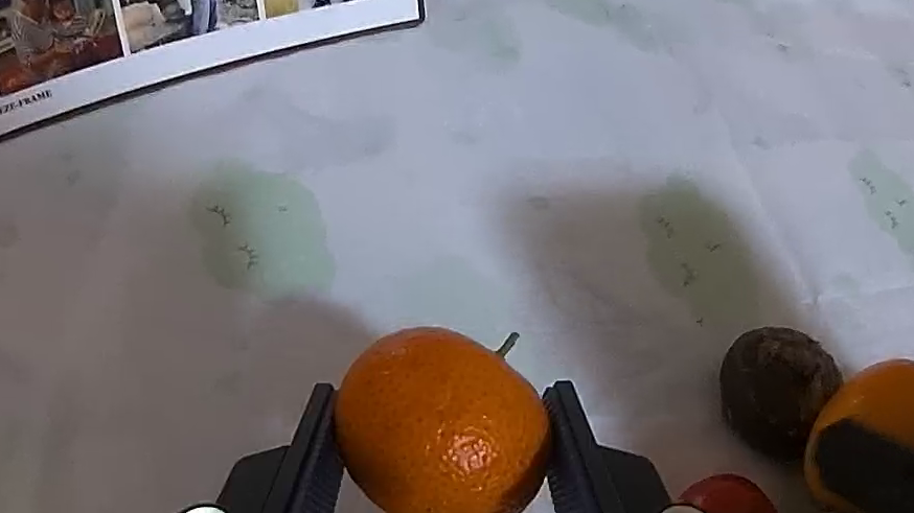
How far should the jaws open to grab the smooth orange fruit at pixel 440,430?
Just about 3.8 cm.
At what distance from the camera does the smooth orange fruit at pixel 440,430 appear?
Around 9.7 cm.
